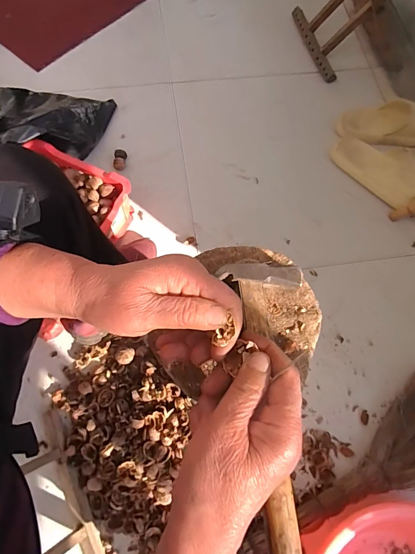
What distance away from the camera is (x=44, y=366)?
2.372ft

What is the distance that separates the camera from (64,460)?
650mm

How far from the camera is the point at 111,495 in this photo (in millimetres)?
626

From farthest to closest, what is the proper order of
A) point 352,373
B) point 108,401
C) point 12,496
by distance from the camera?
1. point 352,373
2. point 108,401
3. point 12,496

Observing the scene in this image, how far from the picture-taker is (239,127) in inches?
36.95

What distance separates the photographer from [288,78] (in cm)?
100.0

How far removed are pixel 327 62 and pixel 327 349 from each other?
828 millimetres

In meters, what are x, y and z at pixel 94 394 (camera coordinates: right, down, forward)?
(-0.219, 0.227, 0.690)

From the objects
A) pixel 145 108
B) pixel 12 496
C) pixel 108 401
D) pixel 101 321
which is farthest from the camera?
pixel 145 108

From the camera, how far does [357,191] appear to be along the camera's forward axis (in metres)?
0.893

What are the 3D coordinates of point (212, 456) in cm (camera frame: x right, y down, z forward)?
(0.3, 10.2, 20.4)

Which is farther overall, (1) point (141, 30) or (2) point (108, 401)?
(1) point (141, 30)

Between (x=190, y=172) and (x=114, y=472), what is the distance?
666mm

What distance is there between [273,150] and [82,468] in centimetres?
83.7

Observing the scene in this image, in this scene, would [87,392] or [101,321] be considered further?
[87,392]

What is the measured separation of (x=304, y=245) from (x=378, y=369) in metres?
0.315

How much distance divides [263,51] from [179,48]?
254mm

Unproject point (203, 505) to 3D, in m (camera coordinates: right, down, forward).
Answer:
(-0.002, 0.126, 0.199)

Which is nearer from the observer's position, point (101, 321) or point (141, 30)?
point (101, 321)

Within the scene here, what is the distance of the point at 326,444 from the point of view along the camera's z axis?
2.274 feet

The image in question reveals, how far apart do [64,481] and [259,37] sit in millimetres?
1259

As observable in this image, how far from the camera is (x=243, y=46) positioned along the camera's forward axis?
3.427ft

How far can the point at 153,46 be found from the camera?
1005 mm
